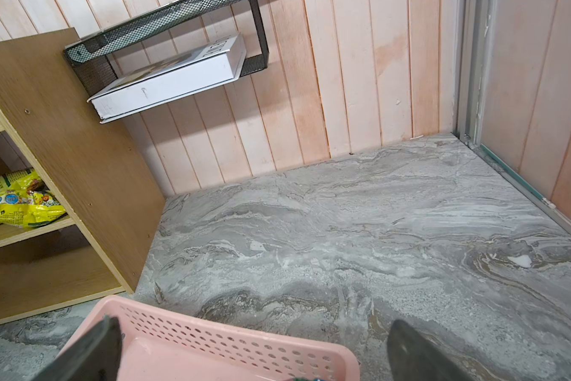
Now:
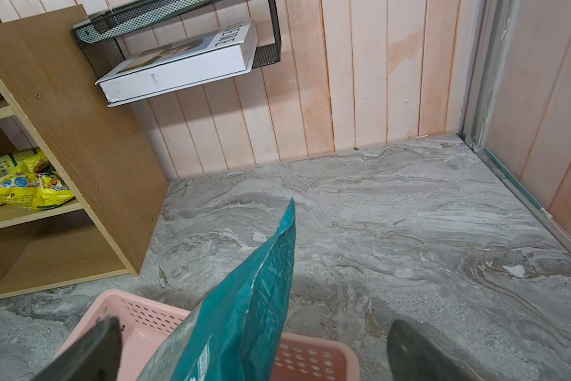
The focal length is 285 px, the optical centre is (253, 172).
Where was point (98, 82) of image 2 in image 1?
[90, 99]
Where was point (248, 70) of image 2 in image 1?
[236, 78]
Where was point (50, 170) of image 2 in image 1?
[44, 189]
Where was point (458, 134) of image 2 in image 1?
[452, 132]
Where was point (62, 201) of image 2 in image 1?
[54, 217]
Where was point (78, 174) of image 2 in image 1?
[69, 189]
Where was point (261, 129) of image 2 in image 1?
[256, 140]
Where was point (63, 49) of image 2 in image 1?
[55, 68]
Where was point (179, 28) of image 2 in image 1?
[169, 45]
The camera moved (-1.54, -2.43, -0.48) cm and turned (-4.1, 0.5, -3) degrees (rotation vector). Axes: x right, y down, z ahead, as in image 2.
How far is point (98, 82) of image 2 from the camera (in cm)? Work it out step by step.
In image 1: (90, 99)
Lens distortion: small, but non-square pixels can throw off triangulation
Depth: about 48.7 cm
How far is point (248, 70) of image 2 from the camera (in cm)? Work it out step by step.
In image 1: (236, 78)
Lens distortion: small, but non-square pixels can throw off triangulation
Depth: about 45.8 cm
